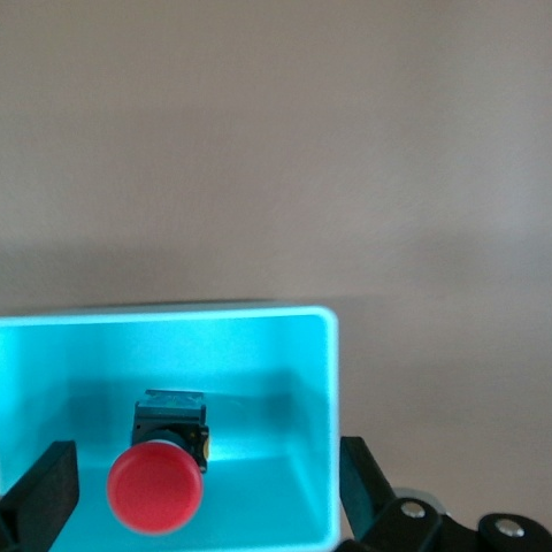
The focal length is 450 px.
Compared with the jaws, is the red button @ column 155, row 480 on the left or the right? left
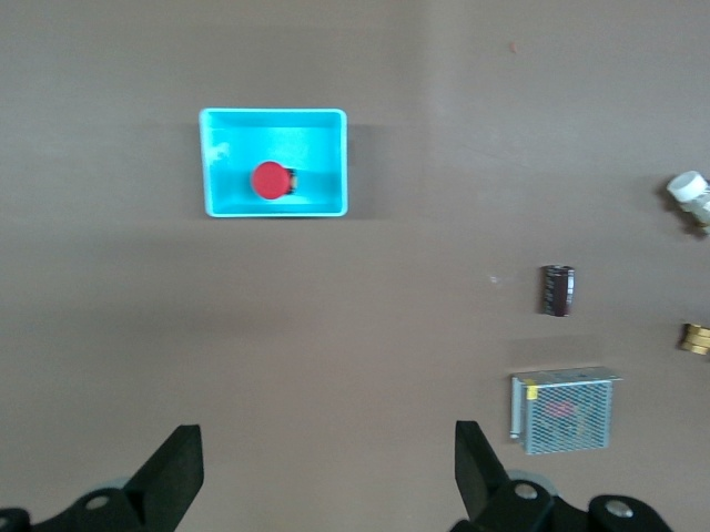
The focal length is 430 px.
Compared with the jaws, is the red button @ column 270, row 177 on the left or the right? left
